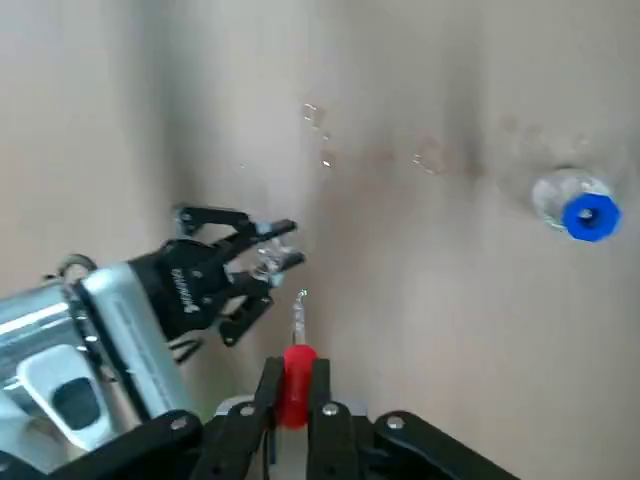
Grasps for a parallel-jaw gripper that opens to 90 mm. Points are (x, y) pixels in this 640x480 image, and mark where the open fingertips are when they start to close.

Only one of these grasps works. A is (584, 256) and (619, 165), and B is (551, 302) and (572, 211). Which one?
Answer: A

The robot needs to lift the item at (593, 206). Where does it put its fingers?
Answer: [[569, 256], [589, 157]]

